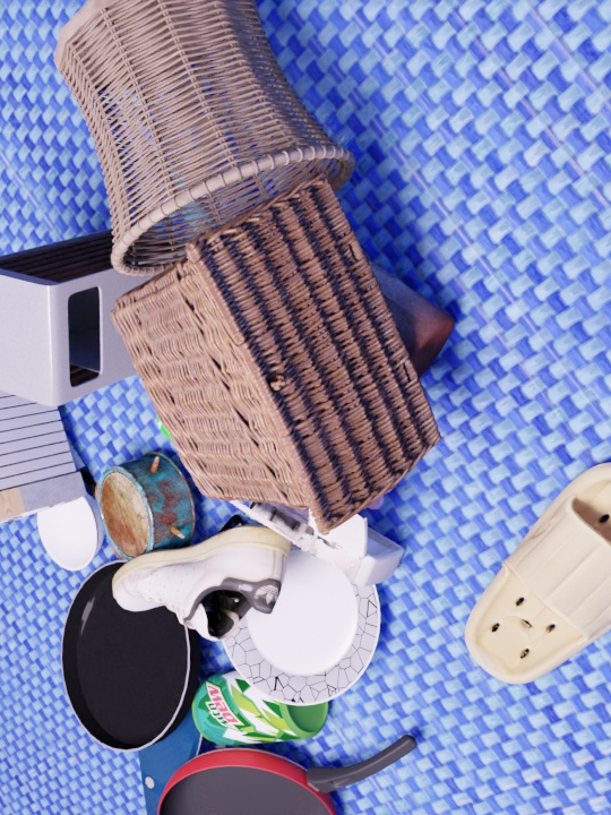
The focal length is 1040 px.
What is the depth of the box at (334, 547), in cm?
99.6
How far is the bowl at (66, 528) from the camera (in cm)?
130.2
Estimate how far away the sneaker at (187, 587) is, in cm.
109.7
